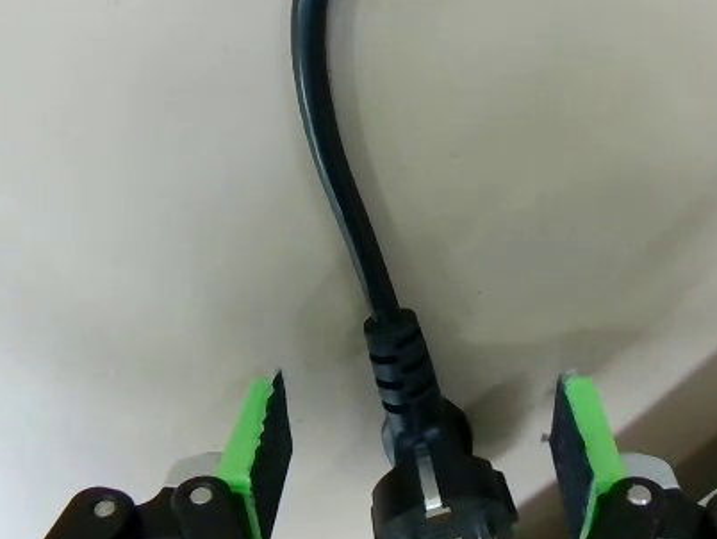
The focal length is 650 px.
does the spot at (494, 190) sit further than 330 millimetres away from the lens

no

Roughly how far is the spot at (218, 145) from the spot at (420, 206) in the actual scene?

44 millimetres

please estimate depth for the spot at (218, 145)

131 millimetres

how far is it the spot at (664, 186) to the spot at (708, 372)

61 millimetres

